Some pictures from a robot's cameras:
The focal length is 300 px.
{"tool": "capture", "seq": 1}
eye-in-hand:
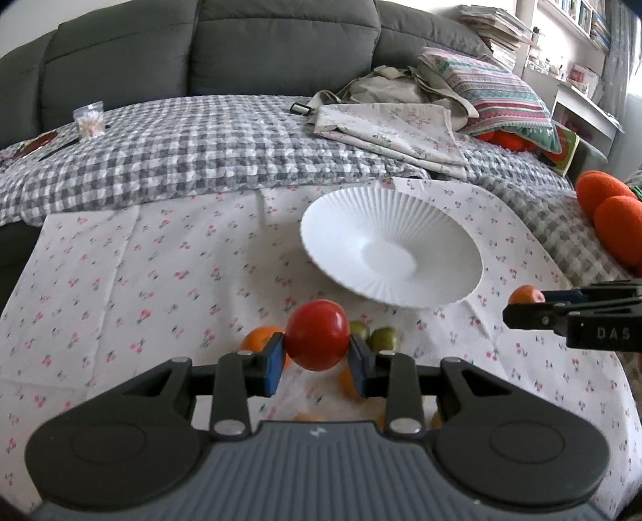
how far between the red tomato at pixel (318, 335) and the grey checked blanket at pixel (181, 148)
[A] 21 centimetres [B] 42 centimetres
[B]
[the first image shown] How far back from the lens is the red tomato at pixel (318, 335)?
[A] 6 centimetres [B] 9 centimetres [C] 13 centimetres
[C]
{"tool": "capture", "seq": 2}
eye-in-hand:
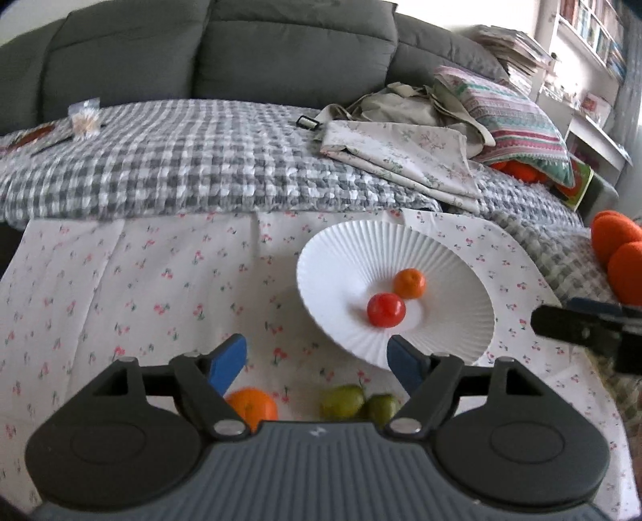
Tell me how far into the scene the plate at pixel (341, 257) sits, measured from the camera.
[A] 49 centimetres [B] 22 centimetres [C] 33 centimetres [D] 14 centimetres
[C]
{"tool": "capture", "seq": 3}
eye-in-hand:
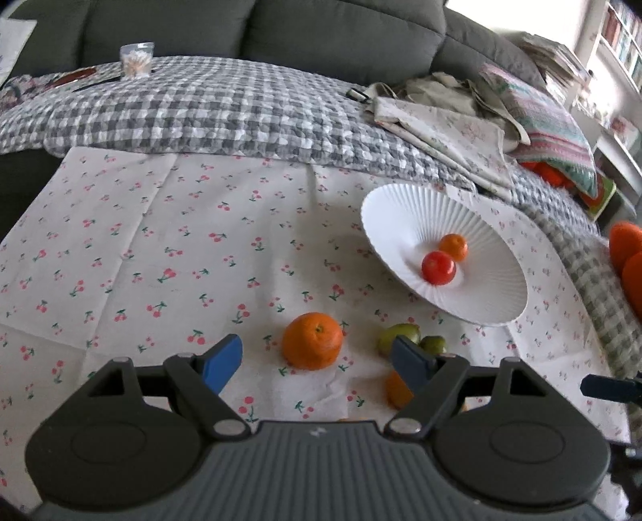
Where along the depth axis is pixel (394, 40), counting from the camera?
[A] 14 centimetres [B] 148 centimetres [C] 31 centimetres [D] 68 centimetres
[D]
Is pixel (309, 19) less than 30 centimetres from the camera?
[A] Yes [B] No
[B]
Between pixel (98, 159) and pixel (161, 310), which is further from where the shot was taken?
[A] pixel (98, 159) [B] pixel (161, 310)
[A]
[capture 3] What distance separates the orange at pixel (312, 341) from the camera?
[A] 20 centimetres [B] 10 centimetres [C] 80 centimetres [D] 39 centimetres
[A]
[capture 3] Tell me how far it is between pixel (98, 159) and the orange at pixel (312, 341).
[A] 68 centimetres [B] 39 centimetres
[B]
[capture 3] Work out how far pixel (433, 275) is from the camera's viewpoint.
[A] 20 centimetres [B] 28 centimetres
[B]
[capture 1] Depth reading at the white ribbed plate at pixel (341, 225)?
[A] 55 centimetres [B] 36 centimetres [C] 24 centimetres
[B]
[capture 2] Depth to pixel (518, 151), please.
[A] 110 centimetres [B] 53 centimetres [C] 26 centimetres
[B]
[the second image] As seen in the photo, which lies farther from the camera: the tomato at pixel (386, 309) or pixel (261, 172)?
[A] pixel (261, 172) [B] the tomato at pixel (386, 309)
[A]
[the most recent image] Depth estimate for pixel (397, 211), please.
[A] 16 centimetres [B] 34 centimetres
[B]
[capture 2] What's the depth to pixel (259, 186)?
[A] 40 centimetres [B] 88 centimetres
[A]
